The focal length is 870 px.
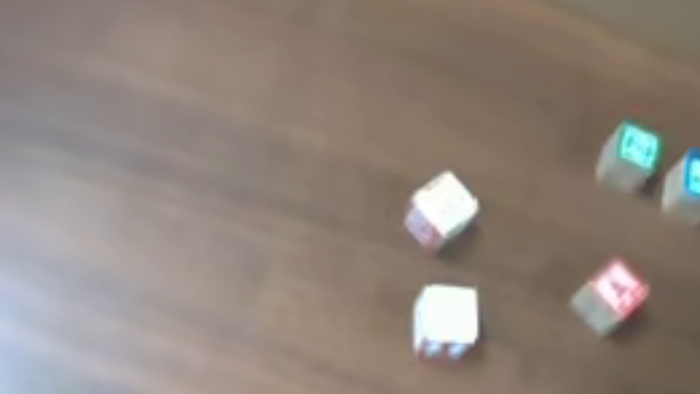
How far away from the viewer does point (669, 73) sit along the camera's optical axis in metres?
0.640

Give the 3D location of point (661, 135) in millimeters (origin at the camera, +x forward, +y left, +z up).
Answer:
(610, -224, 44)

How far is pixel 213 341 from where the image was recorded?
0.487m

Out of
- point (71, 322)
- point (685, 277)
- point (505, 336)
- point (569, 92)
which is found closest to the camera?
point (71, 322)

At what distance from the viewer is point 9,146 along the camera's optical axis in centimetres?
52.7

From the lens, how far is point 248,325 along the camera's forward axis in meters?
0.494

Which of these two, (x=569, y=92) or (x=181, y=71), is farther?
(x=569, y=92)

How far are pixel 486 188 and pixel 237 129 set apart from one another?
0.534 feet

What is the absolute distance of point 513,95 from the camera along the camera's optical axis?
0.606 m

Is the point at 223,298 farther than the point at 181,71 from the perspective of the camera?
No

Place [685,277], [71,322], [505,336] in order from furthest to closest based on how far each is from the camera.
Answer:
1. [685,277]
2. [505,336]
3. [71,322]

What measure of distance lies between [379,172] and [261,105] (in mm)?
87

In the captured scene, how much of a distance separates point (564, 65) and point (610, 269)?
17.8 centimetres

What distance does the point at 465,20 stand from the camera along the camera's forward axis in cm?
63.2

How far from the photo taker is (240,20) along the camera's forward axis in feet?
1.965

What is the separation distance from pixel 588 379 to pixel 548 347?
31 mm

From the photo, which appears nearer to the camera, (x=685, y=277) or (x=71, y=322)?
(x=71, y=322)

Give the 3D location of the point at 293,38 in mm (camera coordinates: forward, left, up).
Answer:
(599, 36, 105)

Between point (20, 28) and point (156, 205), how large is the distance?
5.88 inches

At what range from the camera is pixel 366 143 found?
22.30 inches

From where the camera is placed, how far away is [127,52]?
0.572 m

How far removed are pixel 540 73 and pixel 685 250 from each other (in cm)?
16.1

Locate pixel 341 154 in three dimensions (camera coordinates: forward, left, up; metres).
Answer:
(0.560, 0.004, 0.027)
